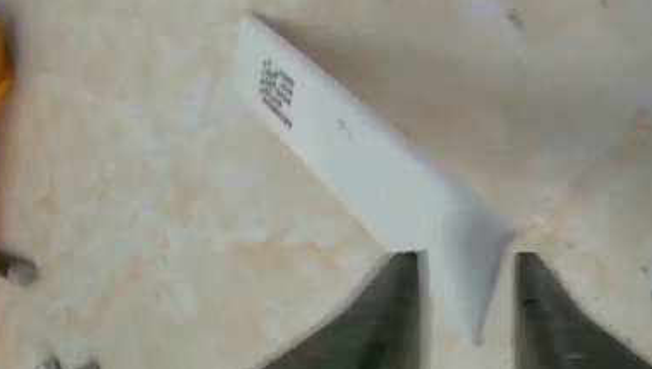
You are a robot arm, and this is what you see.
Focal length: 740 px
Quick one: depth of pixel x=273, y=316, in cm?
28.8 cm
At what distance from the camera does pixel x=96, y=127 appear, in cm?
34.2 cm
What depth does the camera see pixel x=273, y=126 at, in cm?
25.0 cm
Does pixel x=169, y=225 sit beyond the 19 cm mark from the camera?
yes
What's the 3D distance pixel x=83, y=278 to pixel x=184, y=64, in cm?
13.5 cm
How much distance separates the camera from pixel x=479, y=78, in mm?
205 mm
